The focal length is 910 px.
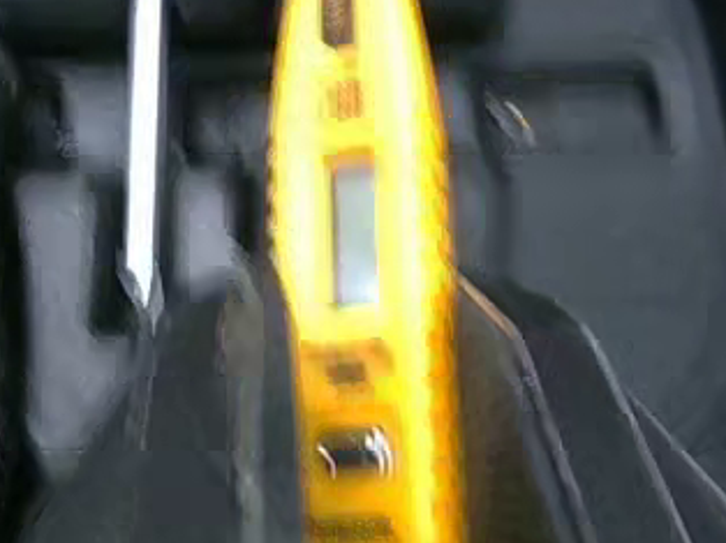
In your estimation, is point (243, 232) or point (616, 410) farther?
point (243, 232)

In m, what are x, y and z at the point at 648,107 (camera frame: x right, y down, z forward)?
(0.037, -0.022, 0.122)

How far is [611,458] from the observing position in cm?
6.6

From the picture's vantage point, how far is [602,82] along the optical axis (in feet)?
0.401

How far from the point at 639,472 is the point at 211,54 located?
7.8 cm

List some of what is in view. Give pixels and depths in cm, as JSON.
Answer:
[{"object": "yellow tester pen", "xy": [357, 246], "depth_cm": 9.2}]

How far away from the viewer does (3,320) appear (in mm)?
98

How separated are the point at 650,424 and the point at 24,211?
7.3cm

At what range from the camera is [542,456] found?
67 mm

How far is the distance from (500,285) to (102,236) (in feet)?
0.153

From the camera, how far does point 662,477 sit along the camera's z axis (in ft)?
0.213

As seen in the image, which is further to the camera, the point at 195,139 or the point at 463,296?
the point at 195,139

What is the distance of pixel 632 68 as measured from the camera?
121 millimetres

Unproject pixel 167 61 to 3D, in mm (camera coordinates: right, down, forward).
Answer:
(-25, -27, 115)

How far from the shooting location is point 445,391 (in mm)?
88

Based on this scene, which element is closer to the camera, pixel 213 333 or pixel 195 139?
pixel 213 333

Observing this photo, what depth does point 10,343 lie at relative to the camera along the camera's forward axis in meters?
0.097
